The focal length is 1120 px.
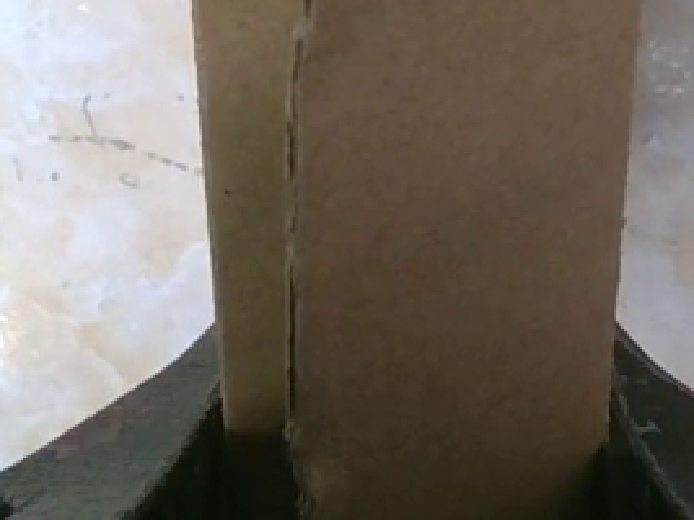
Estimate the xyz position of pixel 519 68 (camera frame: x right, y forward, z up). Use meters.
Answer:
(0.012, 0.076, 0.013)

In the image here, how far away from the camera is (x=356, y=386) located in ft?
0.282

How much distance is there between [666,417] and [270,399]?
33mm

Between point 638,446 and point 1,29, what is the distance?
0.583 feet

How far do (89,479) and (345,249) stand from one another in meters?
0.024

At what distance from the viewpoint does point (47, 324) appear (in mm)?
255

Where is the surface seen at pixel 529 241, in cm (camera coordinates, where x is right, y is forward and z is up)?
(1.4, 8.2, 0.1)

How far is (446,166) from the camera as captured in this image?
0.079 m

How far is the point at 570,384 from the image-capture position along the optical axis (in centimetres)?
8.7

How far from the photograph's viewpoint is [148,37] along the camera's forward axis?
0.729 feet

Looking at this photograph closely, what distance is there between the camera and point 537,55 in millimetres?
76

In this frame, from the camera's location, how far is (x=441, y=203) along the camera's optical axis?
8.0 cm

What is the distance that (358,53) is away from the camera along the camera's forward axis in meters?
0.076

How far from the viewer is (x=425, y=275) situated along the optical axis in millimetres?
82

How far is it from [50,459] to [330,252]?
0.092 ft

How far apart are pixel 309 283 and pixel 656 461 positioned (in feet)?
0.096

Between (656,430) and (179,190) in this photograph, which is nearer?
(656,430)

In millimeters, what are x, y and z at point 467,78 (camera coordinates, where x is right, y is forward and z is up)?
(8, 76, 13)
